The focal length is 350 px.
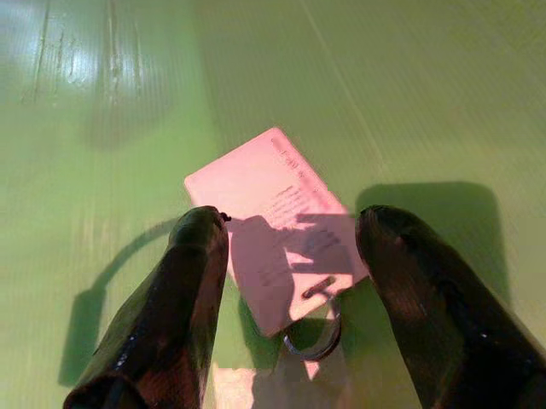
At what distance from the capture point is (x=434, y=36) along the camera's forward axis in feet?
0.502

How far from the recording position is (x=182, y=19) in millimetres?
198

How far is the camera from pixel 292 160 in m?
0.138

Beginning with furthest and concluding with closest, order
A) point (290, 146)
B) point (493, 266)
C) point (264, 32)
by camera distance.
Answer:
point (264, 32) → point (290, 146) → point (493, 266)

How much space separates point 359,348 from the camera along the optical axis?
107 millimetres

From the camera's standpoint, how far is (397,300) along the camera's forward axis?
8.6 cm

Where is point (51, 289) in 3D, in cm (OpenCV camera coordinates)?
(-8.8, 3.5, 13.7)

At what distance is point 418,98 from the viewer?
0.140m

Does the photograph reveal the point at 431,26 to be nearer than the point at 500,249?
No

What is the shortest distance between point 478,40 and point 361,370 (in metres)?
0.140

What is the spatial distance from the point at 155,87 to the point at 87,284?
4.00 inches

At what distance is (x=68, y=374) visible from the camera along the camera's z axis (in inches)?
4.81

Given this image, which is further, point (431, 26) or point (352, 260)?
point (431, 26)

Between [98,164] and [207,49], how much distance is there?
81 mm

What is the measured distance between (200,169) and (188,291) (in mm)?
88

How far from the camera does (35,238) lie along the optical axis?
150 millimetres

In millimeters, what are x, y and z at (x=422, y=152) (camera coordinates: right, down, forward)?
(56, -18, 130)

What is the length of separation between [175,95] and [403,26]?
0.113 metres

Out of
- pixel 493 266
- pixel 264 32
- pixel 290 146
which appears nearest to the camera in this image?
pixel 493 266

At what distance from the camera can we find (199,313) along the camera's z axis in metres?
0.067

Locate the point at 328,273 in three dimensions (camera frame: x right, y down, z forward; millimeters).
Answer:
(18, 24, 114)

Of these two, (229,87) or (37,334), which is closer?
(37,334)

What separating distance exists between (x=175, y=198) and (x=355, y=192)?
0.238 feet
